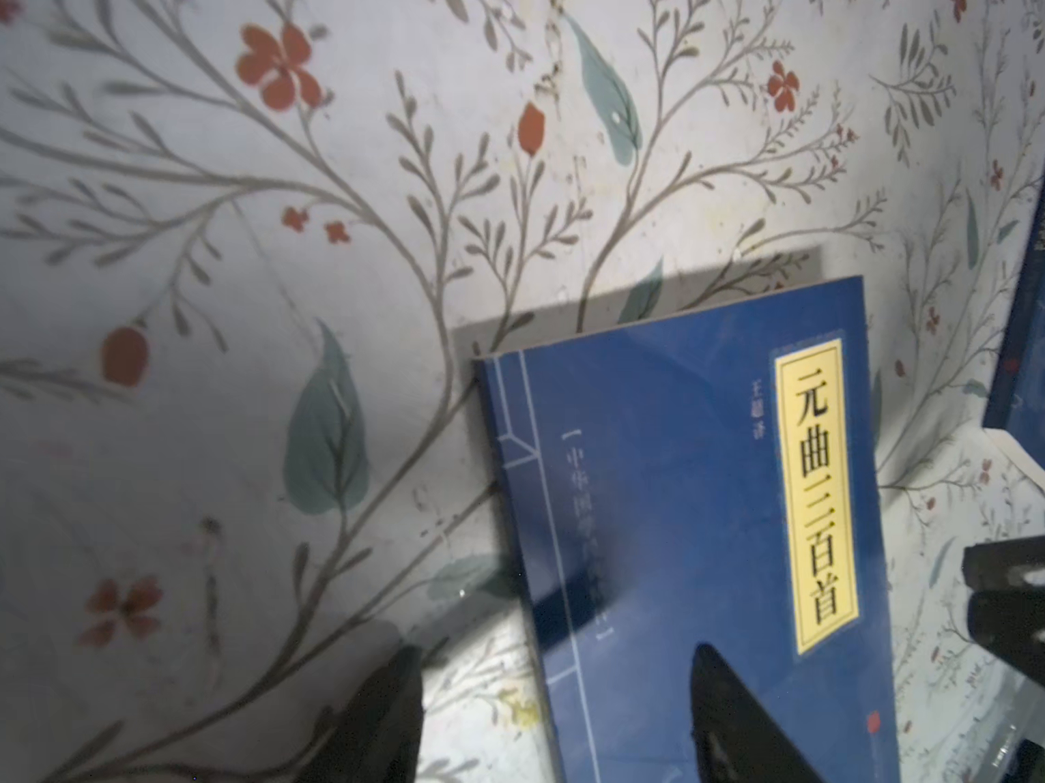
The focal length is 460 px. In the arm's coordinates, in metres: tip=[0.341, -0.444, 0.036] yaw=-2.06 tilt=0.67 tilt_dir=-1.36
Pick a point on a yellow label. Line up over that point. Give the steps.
Yellow label: pixel (820, 494)
Going straight down, the gripper lands at: (539, 654)
Offset right in the picture ≈ 0.092 m
Offset up in the picture ≈ 0.024 m
Picture right, in the arm's axes = (cos(yaw), sin(yaw)) = (cos(-2.06), sin(-2.06)) = (-0.470, -0.883)
Picture up, in the arm's axes = (-sin(yaw), cos(yaw)) = (0.883, -0.470)
Move = offset right × picture right + offset up × picture up = 0.092 × (-0.470, -0.883) + 0.024 × (0.883, -0.470) = (-0.022, -0.093) m
New position = tip + move = (0.341, -0.444) + (-0.022, -0.093) = (0.319, -0.537) m
Distance to move = √((-0.022)² + (-0.093)²) = 0.096 m
Already lined up (within 0.02 m)? 0.096 ≥ 0.02, so no
